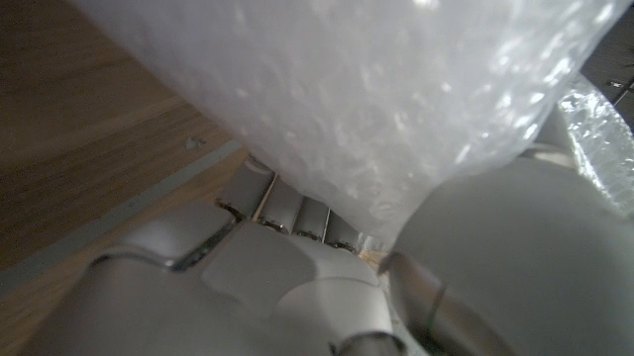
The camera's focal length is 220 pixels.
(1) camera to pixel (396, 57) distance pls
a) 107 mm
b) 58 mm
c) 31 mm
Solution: b
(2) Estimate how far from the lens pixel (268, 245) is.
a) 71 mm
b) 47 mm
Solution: a
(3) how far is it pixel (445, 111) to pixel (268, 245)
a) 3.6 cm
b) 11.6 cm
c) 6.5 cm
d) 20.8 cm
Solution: c
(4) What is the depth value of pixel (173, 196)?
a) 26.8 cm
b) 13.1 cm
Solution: a
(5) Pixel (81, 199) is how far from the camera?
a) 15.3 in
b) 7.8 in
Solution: b
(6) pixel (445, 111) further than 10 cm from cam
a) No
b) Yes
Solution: a
